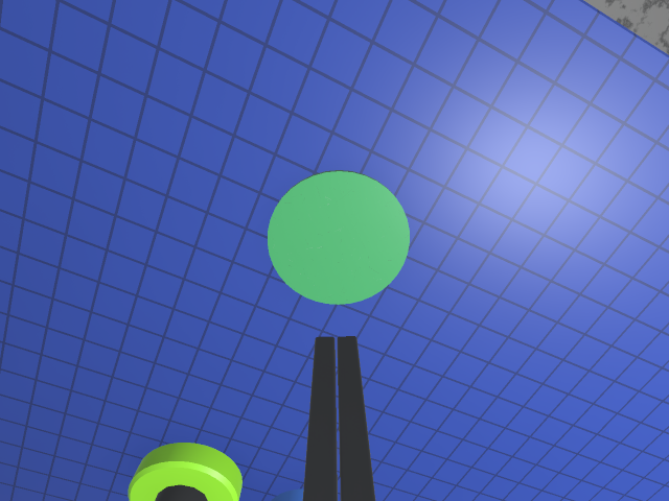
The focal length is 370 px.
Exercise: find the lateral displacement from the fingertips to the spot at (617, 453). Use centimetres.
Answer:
24.8 centimetres right
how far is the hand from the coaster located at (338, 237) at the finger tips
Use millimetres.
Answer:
109 millimetres
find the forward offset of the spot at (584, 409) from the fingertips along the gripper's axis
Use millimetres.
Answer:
123 millimetres
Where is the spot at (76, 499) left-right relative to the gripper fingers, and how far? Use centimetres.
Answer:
23.0 centimetres left
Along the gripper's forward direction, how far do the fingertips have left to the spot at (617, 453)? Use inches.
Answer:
4.9 inches
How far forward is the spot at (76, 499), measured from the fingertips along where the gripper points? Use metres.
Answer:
0.120 metres
